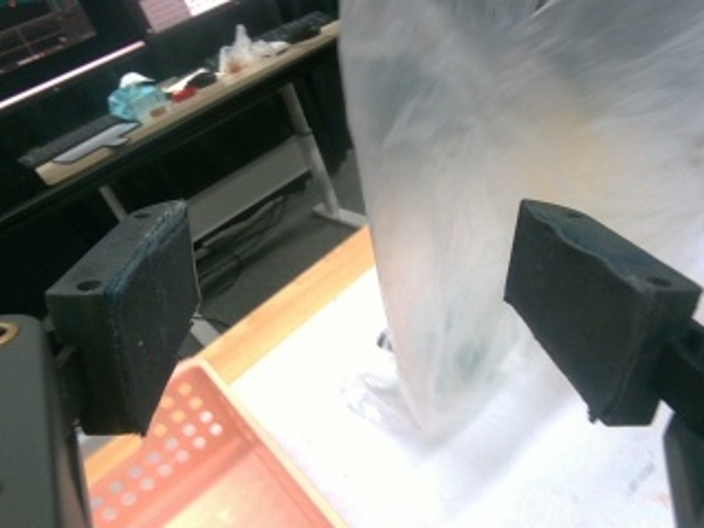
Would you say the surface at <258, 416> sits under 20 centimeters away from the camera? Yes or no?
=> No.
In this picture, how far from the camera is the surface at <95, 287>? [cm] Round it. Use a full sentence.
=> In this image, the depth of the surface at <95, 287> is roughly 8 centimeters.
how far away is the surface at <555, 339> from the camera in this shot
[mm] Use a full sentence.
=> From the viewpoint of this photo, the surface at <555, 339> is 100 millimeters away.
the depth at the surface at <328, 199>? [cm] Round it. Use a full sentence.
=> The camera is separated from the surface at <328, 199> by 196 centimeters.
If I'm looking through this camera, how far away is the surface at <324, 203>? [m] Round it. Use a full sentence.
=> Along the camera's viewing axis, the surface at <324, 203> is 1.98 meters out.
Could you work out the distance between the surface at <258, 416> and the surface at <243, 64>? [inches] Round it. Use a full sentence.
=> The estimated distance from the surface at <243, 64> to the surface at <258, 416> is 48 inches.
